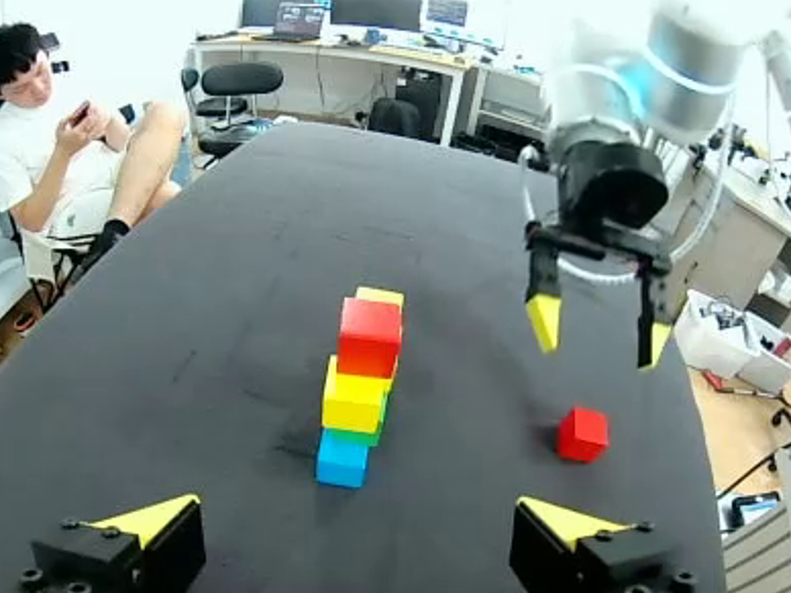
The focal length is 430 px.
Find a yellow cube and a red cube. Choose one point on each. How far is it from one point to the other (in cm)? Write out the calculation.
Yellow cube: at (351, 398), depth ≈ 22.1 cm
Red cube: at (370, 322), depth ≈ 21.7 cm
Difference across the image ≈ 4.0 cm
Depth difference = 22.1 - 21.7 = 0.4 cm
Straight-line distance = √(difference across the image² + depth difference²) = √(4.0² + 0.4²) = 4.0 cm
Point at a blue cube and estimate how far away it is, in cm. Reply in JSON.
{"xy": [343, 459], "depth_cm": 26.0}
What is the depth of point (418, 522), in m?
0.266
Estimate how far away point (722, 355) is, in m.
1.396
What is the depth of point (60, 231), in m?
1.008
